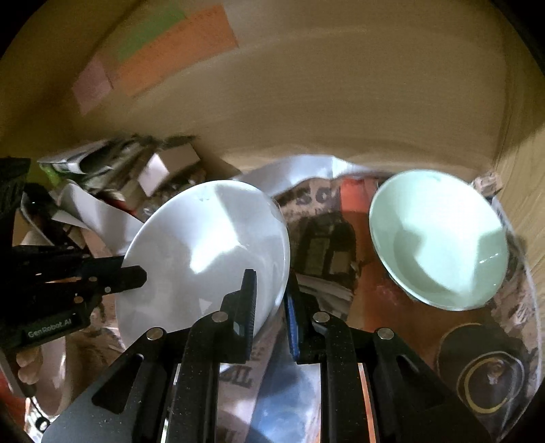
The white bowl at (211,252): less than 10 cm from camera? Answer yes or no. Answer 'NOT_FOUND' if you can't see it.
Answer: no
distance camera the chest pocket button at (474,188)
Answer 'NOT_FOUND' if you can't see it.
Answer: NOT_FOUND
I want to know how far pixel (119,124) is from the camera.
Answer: 29 cm from the camera.
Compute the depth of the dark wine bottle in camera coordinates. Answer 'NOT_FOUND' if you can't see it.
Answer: NOT_FOUND
